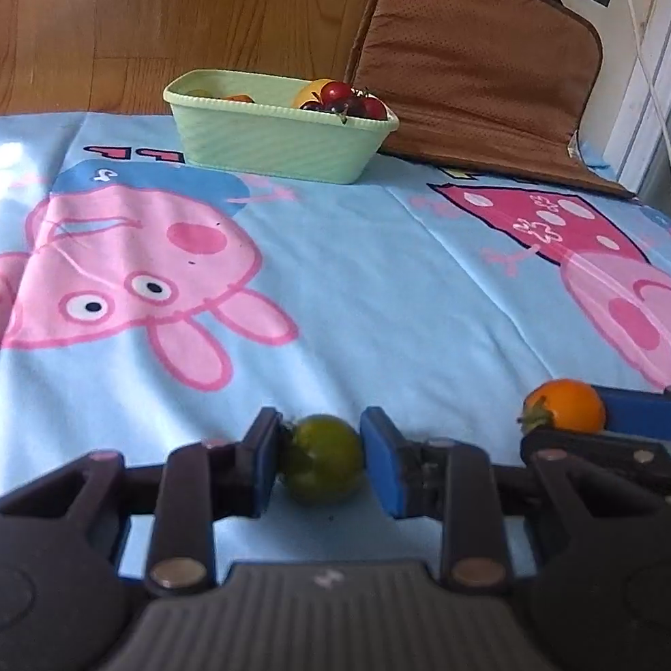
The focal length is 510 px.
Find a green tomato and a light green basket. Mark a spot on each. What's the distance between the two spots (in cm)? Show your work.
Green tomato: pixel (323, 458), depth: about 13.7 cm
Light green basket: pixel (279, 127), depth: about 32.7 cm
Offset across the image: about 16.5 cm
Depth offset = 32.7 - 13.7 = 19.0 cm
Total distance = sqrt(offset across the image^2 + depth offset^2) = sqrt(16.5^2 + 19.0^2) = 25.2 cm
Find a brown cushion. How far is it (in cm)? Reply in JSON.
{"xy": [480, 65], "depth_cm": 56.2}
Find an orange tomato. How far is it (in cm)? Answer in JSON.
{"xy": [565, 407], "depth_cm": 17.5}
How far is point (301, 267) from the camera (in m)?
0.258
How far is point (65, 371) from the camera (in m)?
0.166
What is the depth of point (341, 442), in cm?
14.0
